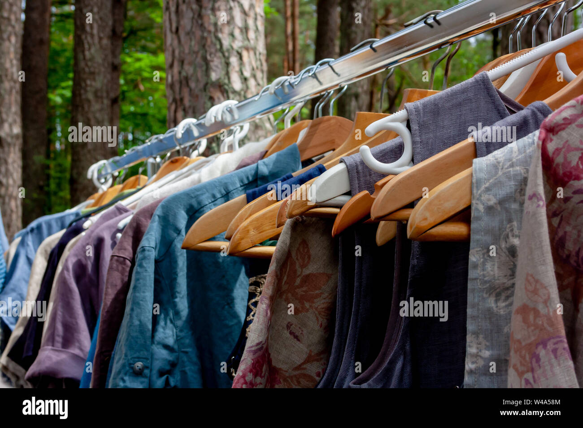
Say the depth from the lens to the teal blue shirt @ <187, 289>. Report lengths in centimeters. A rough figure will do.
approx. 87 cm
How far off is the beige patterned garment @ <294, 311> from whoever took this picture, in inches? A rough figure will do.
approx. 27 in
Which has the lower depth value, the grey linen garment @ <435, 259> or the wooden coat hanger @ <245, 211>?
the grey linen garment
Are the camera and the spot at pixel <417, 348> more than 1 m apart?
no
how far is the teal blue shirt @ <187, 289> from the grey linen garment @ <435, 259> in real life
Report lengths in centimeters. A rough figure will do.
approx. 33 cm
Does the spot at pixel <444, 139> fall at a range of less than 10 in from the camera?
no
